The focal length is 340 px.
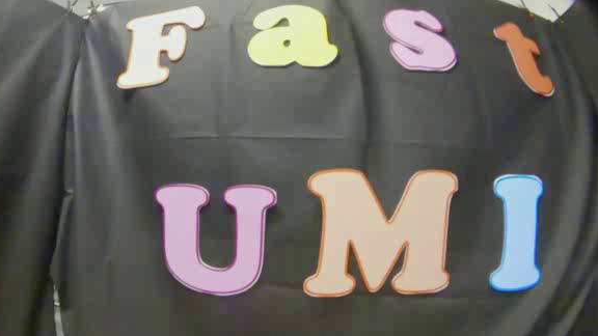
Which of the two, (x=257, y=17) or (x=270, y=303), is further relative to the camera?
(x=257, y=17)

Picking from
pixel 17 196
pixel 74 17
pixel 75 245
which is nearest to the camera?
pixel 17 196

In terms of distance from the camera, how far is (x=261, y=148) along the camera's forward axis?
82.1 cm

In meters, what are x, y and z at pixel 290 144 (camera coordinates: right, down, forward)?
(-0.019, -0.063, 0.815)

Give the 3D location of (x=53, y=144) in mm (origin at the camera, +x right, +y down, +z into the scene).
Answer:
(-718, -109, 830)

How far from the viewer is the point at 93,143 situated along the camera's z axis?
89.3 cm

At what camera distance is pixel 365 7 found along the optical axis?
34.17 inches

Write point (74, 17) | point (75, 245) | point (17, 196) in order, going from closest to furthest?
point (17, 196)
point (75, 245)
point (74, 17)

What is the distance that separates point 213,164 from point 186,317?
0.463 m

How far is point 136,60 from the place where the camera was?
0.935 metres

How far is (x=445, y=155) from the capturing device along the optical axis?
767mm

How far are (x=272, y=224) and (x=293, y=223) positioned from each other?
4.9 centimetres

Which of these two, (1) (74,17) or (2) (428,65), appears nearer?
(2) (428,65)

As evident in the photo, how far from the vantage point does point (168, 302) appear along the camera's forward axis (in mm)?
777

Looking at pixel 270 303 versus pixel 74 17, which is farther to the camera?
pixel 74 17

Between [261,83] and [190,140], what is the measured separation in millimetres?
254

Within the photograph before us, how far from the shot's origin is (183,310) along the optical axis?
76.7cm

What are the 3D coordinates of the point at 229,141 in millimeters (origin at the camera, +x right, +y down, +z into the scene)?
(-168, -76, 836)

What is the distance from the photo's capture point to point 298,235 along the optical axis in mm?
769

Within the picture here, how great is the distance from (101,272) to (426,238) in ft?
2.864

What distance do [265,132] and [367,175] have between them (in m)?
0.269

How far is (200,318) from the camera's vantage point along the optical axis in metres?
0.756

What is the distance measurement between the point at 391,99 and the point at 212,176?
50.3 centimetres
